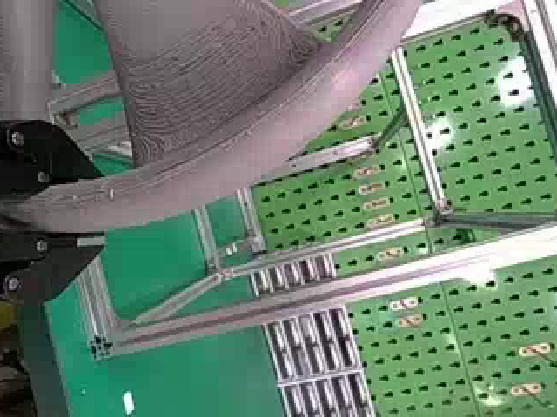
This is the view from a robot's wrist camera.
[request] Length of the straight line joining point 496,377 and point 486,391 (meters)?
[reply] 0.049 m
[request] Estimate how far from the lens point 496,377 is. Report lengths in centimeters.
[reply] 107.9 cm
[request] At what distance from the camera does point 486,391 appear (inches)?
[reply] 42.6 in
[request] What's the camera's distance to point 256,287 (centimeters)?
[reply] 100.1 cm
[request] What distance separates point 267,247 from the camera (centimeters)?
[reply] 115.6 cm
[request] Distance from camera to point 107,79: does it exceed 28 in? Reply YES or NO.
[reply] NO
